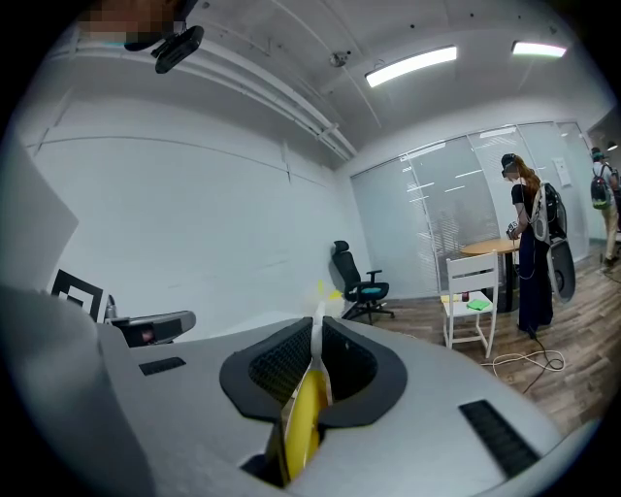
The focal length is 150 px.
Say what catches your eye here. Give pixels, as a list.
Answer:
- brush [303,413]
- person [533,253]

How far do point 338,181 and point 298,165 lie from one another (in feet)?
3.687

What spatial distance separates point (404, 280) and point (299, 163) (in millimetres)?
2520

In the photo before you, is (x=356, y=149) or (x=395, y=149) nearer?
(x=395, y=149)

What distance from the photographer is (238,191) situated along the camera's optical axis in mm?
1149

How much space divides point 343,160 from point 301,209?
1717 millimetres

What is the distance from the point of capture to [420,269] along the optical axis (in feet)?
6.966

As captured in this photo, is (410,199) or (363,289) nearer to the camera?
(363,289)

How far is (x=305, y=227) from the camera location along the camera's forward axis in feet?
5.855

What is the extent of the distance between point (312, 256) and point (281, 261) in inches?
19.15

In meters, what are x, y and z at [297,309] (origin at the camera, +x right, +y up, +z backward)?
(-0.194, -0.638, -1.444)

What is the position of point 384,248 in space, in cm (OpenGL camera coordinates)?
(120.4, -2.9, -245.1)

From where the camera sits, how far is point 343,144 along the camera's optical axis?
217.0 centimetres

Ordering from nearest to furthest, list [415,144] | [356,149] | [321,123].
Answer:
[321,123]
[415,144]
[356,149]

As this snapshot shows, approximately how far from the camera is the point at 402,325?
60.99 inches

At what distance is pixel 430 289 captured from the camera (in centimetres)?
203.9

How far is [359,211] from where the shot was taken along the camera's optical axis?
8.691ft

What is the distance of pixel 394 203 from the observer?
2.274m
